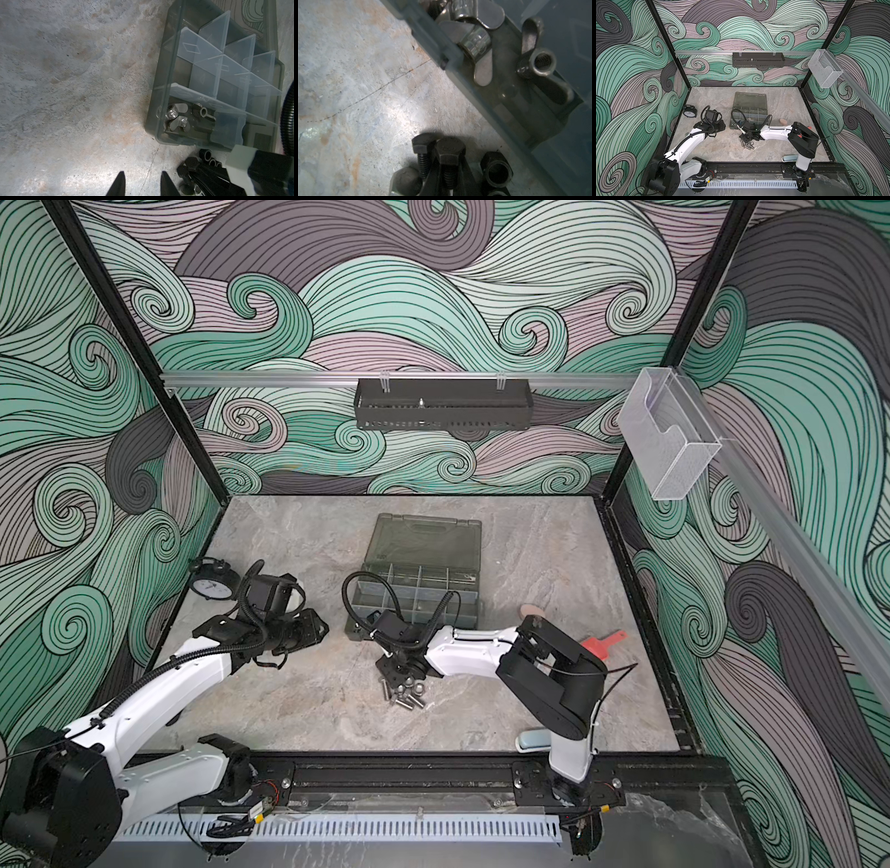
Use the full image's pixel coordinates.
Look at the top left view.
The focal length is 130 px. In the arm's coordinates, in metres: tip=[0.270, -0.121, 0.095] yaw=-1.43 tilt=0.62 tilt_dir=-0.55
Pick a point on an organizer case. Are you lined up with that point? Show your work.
Organizer case: pixel (155, 98)
Going straight down, the gripper lands at: (114, 144)
Gap right in the picture ≈ 0.052 m
Gap up in the picture ≈ 0.059 m
Picture right, in the arm's axes = (cos(yaw), sin(yaw)) = (cos(-1.43), sin(-1.43)) = (0.140, -0.990)
Picture up, in the arm's axes = (-sin(yaw), cos(yaw)) = (0.990, 0.140)
Move = gap right * picture right + gap up * picture up = 0.052 * (0.140, -0.990) + 0.059 * (0.990, 0.140) = (0.066, -0.043) m
Target = tip + move = (0.270, -0.121) + (0.066, -0.043) = (0.336, -0.164) m
Length of the move = sqrt(0.066^2 + (-0.043)^2) = 0.079 m
Lined up (within 0.02 m)? 0.079 >= 0.02, so no
